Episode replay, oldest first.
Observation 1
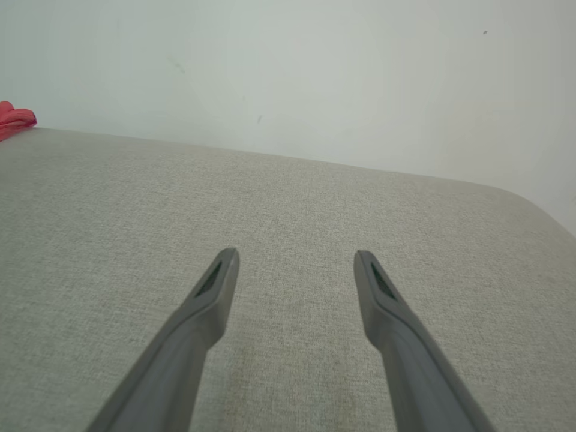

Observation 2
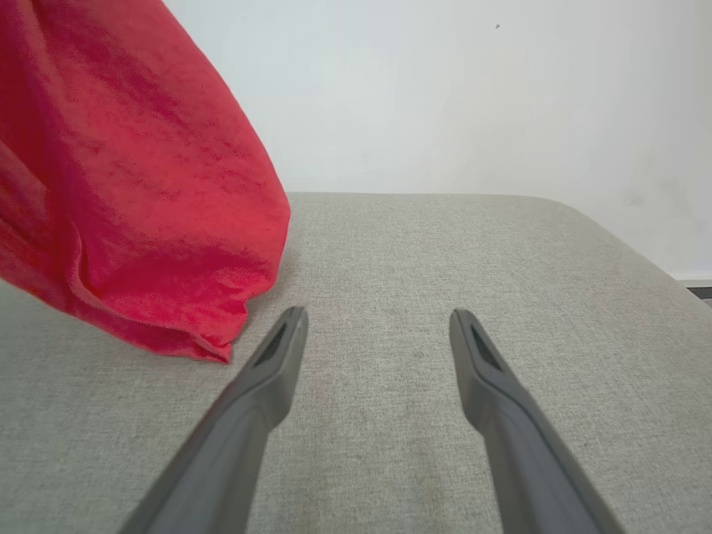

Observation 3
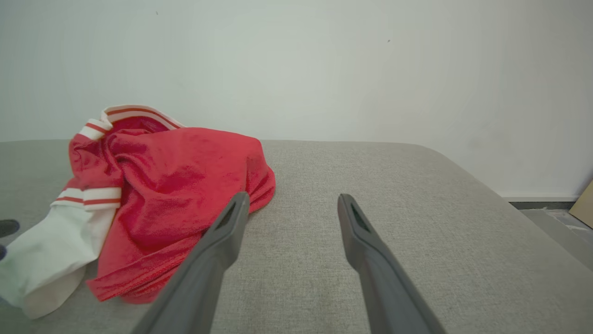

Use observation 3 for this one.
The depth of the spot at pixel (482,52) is 60 centimeters.
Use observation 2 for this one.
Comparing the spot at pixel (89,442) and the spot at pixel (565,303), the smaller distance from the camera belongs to the spot at pixel (89,442).
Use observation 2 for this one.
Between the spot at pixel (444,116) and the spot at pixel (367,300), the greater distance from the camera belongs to the spot at pixel (444,116).
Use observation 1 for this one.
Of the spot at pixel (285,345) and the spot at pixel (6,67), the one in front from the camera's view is the spot at pixel (285,345).
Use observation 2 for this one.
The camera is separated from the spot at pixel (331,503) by 16 centimeters.
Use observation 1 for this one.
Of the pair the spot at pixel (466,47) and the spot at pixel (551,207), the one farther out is the spot at pixel (551,207).
